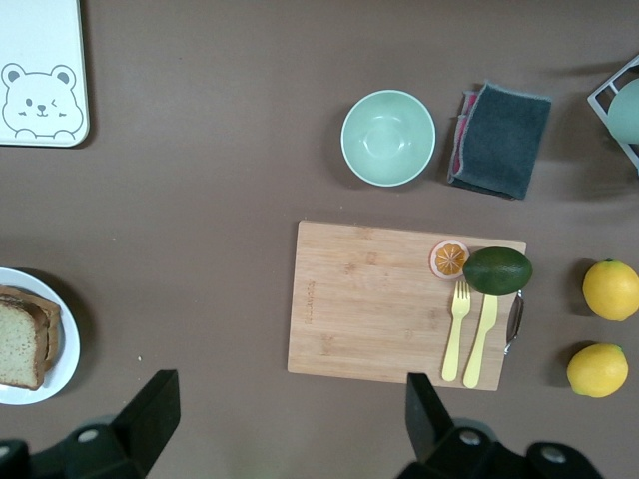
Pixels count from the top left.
depth reading for the surface at 294,76 = 530 mm
the surface at 623,111 distance from viewpoint = 452 mm
the surface at 305,431 depth from viewpoint = 631 mm
depth of the surface at 182,418 = 634 mm
point-to-point distance the surface at 623,111–the surface at 306,128 = 389 mm
the surface at 554,20 distance from lens = 507 mm
